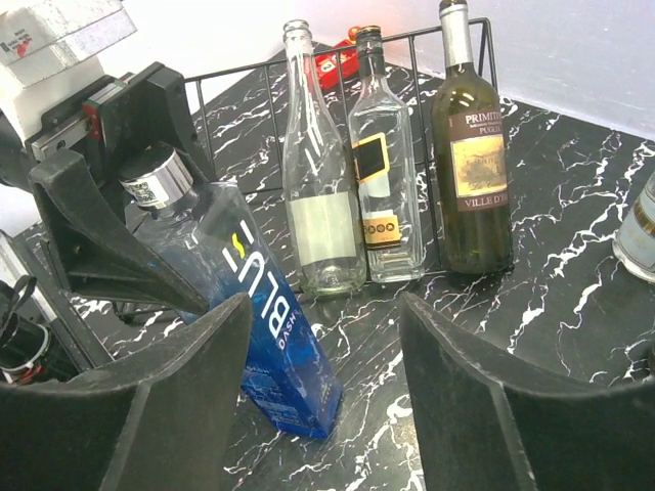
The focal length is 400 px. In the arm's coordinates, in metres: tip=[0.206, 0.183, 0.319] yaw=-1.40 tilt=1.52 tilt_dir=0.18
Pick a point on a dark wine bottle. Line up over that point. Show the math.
Dark wine bottle: at (471, 174)
Where the gripper would land: (386, 459)
Error right in the picture ≈ 0.119 m
Error up in the picture ≈ 0.242 m
Picture right, in the arm's axes = (cos(yaw), sin(yaw)) = (cos(-1.40), sin(-1.40)) = (0.170, -0.985)
Picture up, in the arm's axes = (-sin(yaw), cos(yaw)) = (0.985, 0.170)
Move = error right * picture right + error up * picture up = 0.119 * (0.170, -0.985) + 0.242 * (0.985, 0.170) = (0.259, -0.076) m
Goal = tip + move = (0.206, 0.183) + (0.259, -0.076) = (0.465, 0.107) m
Distance to move = sqrt(0.259^2 + (-0.076)^2) = 0.270 m
Lined up before moving (within 0.02 m)? 0.270 >= 0.02, so no
